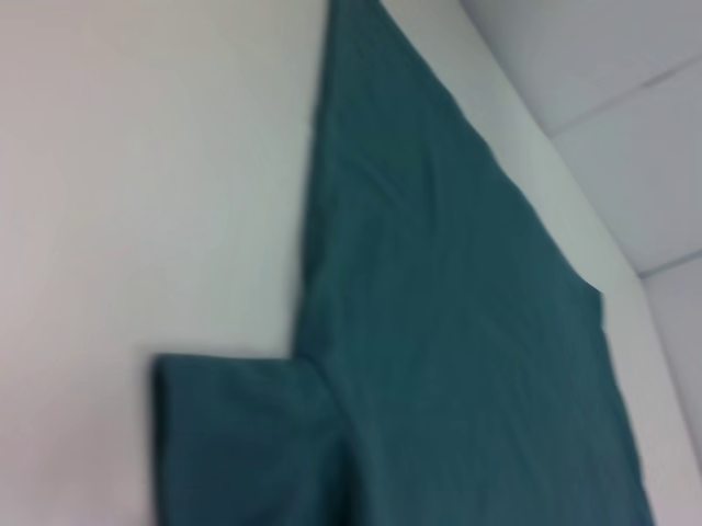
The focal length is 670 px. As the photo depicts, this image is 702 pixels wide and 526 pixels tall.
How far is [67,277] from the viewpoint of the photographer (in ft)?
0.70

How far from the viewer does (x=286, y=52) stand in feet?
1.35

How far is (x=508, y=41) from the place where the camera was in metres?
0.92

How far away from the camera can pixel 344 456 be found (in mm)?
279

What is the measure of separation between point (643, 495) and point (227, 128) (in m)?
0.55

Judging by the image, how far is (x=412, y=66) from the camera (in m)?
0.59

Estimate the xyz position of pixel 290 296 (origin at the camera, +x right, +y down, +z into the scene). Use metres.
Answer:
(-0.025, 0.013, 0.309)

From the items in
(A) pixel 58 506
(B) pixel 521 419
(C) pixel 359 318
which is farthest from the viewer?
(B) pixel 521 419

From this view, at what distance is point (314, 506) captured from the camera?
258mm

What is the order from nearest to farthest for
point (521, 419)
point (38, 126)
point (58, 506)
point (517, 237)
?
point (58, 506)
point (38, 126)
point (521, 419)
point (517, 237)

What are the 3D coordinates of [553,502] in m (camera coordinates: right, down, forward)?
(0.143, 0.161, 0.460)

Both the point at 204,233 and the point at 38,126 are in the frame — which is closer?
the point at 38,126

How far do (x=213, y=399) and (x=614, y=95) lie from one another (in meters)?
0.91

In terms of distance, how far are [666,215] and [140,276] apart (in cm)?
109.0

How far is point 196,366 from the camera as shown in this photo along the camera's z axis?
9.44 inches

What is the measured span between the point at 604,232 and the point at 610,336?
1.090ft

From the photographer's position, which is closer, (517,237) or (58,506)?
(58,506)

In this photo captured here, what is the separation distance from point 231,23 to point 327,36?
0.12 meters

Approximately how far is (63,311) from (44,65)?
3.78 inches

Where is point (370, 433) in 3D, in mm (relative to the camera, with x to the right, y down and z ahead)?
(12, 76, 304)

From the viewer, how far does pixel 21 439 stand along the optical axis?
180 mm

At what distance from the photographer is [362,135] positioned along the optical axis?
0.45 metres
